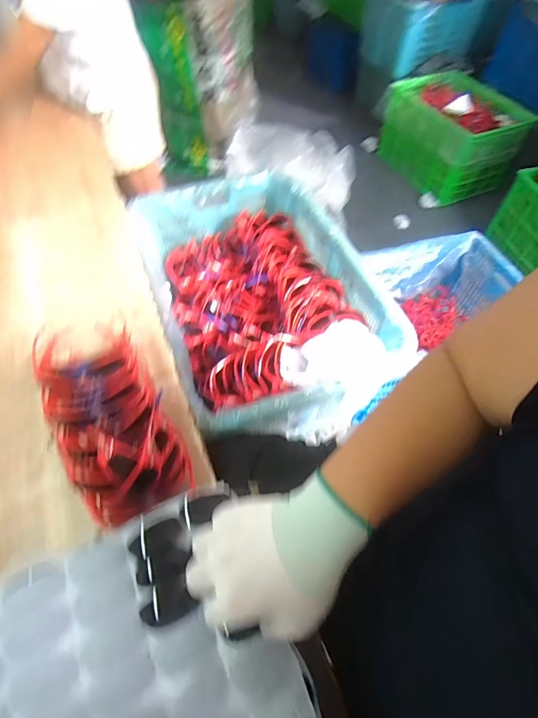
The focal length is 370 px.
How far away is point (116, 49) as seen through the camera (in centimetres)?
106.3

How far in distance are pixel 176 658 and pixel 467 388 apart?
0.350m

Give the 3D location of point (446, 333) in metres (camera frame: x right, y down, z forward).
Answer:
(0.715, -0.102, 1.488)

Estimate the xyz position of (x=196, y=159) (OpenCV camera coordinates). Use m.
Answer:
(-0.418, -1.155, 2.137)

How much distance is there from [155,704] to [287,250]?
2.912 ft

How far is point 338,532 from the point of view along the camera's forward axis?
278 millimetres

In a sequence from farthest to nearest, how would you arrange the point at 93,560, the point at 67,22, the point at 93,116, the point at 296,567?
the point at 93,116 → the point at 67,22 → the point at 93,560 → the point at 296,567

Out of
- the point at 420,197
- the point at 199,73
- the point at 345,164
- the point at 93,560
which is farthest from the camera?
the point at 420,197

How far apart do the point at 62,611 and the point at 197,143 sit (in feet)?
7.546

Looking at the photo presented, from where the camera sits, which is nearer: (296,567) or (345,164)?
(296,567)

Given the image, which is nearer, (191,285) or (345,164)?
(191,285)

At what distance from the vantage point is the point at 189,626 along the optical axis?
340mm

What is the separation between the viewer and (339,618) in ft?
1.486

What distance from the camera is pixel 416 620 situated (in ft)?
1.462

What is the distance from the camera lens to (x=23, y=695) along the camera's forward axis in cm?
30.5

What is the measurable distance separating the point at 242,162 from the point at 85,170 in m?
0.781

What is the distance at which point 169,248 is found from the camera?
1.038m

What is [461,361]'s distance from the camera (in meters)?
0.327

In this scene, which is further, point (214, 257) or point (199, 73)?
point (199, 73)

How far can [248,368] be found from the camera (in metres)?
0.754

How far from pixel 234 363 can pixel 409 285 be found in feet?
3.098

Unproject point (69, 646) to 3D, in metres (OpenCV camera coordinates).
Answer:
(-0.176, 0.254, 0.326)

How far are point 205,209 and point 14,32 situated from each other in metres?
1.082
